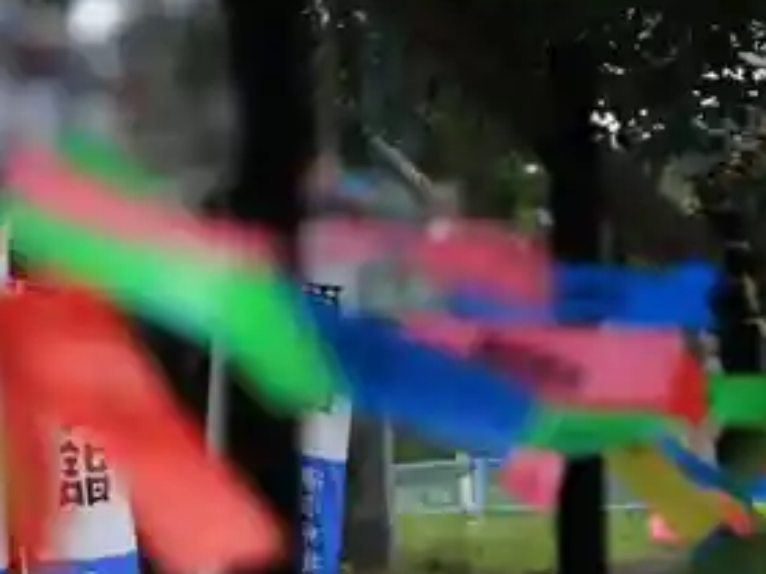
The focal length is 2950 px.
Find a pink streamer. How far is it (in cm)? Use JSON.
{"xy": [580, 363], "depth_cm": 263.8}
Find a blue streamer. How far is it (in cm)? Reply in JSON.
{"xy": [608, 297], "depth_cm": 277.0}
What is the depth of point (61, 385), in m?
2.136
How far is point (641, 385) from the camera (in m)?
2.717
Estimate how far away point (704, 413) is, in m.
2.821
